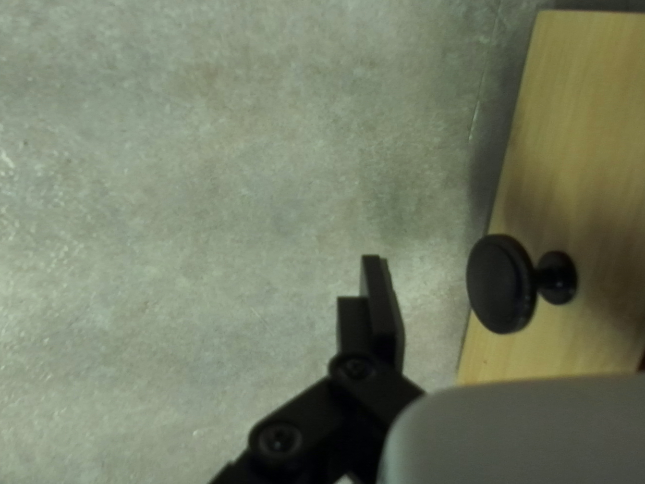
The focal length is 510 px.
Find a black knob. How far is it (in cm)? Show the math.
Pixel: (508, 264)
Edges: (504, 333), (528, 255)
Size in the image = √((528 − 504)² + (333 − 255)²) = 82 px
Actual size ≈ 2.5 cm
Distance from the camera = focal length × actual size ÷ size in the image = 510 × 2.5 ÷ 82 = 15.5 cm
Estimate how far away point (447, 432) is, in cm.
7.4
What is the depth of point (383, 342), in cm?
11.2
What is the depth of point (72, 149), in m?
0.148
